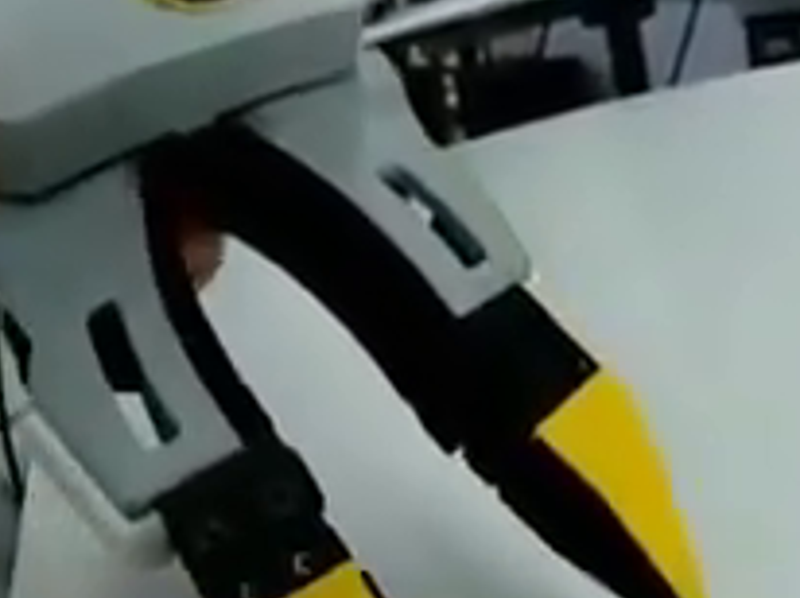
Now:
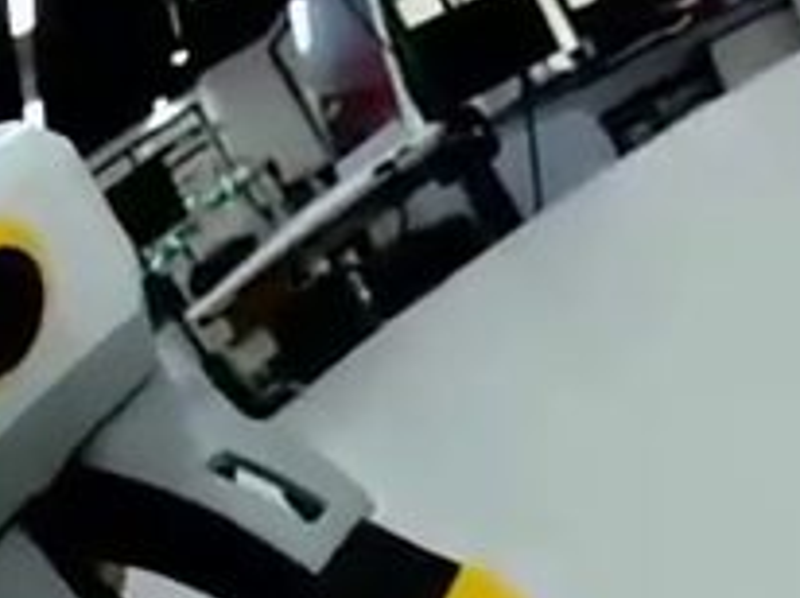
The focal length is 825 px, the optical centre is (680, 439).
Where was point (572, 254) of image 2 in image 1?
[698, 137]
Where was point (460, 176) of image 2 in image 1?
[604, 23]
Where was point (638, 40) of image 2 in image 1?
out of view
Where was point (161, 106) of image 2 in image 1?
out of view
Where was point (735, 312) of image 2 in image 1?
out of view
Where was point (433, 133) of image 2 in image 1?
out of view
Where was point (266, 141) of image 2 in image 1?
out of view
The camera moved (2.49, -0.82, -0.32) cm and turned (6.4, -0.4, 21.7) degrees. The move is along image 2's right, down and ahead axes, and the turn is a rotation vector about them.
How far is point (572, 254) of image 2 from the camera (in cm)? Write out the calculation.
Same point in image 1: (698, 137)
Lens distortion: too large to triangulate
Estimated depth ≈ 55.0 cm
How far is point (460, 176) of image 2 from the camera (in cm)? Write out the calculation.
Same point in image 1: (604, 23)
Lens distortion: too large to triangulate
Estimated depth ≈ 78.1 cm
